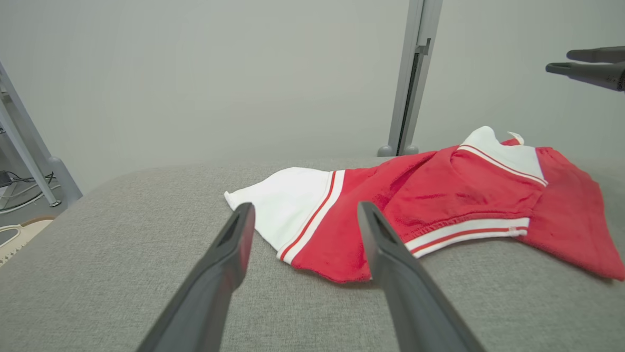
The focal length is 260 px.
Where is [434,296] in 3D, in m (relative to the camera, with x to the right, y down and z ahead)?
(0.030, 0.030, 0.061)

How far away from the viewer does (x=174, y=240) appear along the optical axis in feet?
0.79

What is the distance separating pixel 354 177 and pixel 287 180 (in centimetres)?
8.0

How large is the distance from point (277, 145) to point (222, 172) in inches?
13.89

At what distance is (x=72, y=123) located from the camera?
0.66 m

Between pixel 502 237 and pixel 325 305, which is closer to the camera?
pixel 325 305

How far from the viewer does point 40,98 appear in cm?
62.4

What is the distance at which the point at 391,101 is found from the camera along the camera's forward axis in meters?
0.66

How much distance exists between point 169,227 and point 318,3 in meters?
0.53

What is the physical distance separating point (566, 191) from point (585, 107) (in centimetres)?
63.2

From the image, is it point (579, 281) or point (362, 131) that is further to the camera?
point (362, 131)

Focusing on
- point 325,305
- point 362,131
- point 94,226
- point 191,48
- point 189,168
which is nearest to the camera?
point 325,305

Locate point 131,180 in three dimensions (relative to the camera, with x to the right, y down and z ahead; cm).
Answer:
(-26.4, 0.6, 36.9)

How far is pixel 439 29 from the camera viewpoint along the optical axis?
579 millimetres

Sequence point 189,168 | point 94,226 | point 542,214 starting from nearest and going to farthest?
point 542,214, point 94,226, point 189,168

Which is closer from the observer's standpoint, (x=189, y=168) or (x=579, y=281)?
(x=579, y=281)

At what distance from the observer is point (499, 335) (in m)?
0.15

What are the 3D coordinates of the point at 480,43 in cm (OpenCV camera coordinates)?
(38.3, -30.5, 59.0)

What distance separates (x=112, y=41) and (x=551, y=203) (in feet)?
2.73

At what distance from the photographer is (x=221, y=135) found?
0.69m

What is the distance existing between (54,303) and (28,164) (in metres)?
1.00

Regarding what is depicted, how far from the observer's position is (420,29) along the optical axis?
58.6 cm

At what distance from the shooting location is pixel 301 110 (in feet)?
2.18
